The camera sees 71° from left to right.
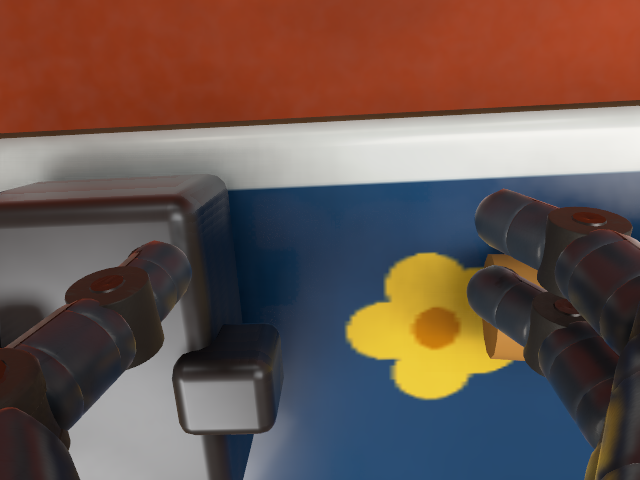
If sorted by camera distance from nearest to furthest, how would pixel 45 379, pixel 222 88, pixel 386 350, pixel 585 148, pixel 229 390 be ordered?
pixel 45 379 < pixel 229 390 < pixel 585 148 < pixel 386 350 < pixel 222 88

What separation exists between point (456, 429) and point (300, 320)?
10.2 cm

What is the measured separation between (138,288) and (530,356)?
9.6 centimetres

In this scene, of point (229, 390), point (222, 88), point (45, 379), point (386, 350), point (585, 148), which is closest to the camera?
point (45, 379)

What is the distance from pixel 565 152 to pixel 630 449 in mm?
171

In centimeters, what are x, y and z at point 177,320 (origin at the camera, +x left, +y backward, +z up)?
(4.9, -15.4, -2.8)

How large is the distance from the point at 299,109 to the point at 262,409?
86.5 cm

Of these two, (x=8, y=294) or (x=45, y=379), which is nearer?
(x=45, y=379)

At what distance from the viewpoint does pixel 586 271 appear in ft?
0.281

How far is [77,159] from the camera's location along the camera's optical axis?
200 millimetres

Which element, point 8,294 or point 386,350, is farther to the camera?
point 386,350

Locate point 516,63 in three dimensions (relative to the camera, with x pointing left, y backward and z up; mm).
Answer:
(-399, -912, 358)

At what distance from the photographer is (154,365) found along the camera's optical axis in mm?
160

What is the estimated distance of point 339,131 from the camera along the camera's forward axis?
0.639ft

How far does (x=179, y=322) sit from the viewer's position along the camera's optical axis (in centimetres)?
15.5

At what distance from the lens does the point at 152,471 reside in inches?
6.83

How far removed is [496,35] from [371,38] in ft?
0.817

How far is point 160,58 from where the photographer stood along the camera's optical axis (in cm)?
93.0

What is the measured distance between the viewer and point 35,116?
971mm

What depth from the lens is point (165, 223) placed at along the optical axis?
14.4 centimetres

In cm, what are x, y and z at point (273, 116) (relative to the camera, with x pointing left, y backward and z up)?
(9.9, -95.7, 26.3)

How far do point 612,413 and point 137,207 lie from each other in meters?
0.134

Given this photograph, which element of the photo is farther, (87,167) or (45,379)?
(87,167)
